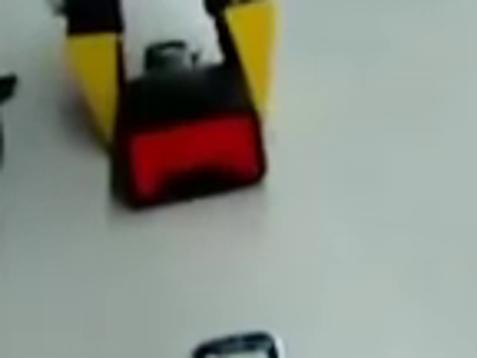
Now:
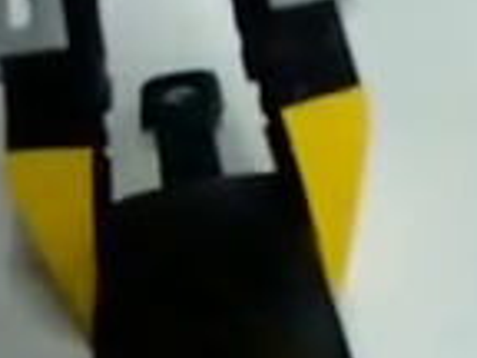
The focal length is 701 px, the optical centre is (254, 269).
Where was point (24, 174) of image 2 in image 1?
[78, 52]
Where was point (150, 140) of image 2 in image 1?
[150, 73]
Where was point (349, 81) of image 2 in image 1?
[266, 1]
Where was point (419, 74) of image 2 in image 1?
[339, 38]
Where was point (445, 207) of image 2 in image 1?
[344, 96]
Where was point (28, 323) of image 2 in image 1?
[70, 162]
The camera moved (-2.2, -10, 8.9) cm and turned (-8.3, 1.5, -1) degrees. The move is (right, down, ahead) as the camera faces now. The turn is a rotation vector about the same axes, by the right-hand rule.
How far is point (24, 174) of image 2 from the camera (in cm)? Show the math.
Match in image 1: (78, 52)
Lens distortion: too large to triangulate
Depth ≈ 15.3 cm
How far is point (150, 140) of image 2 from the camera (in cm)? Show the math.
Match in image 1: (150, 73)
Lens distortion: too large to triangulate
Depth ≈ 23.1 cm
